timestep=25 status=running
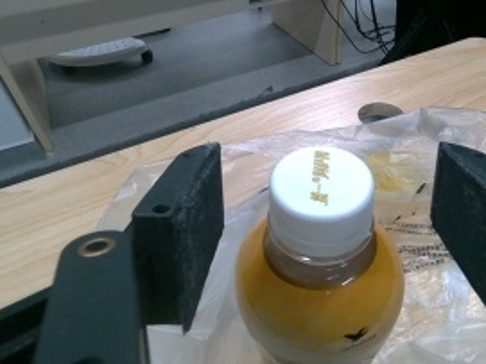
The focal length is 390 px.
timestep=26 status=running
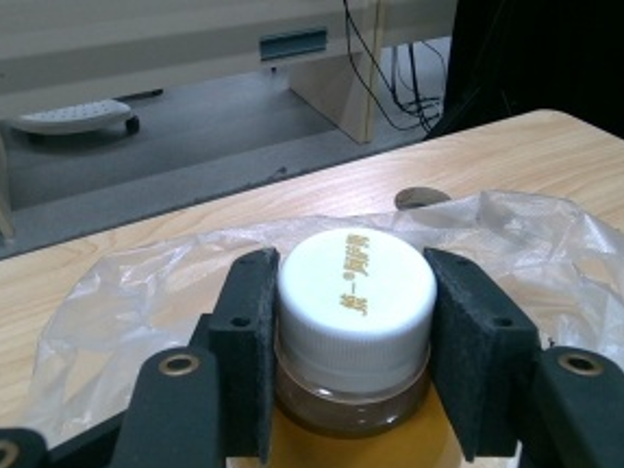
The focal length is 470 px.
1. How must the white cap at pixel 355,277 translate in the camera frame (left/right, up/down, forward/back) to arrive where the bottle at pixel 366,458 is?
Right by 0.1 in / down by 1.2 in / forward by 0.2 in
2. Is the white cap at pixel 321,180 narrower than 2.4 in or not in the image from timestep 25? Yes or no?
Yes
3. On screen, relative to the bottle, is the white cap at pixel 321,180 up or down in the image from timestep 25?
Up
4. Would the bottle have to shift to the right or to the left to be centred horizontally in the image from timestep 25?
Left
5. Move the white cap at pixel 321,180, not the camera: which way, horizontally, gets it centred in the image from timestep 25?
Left
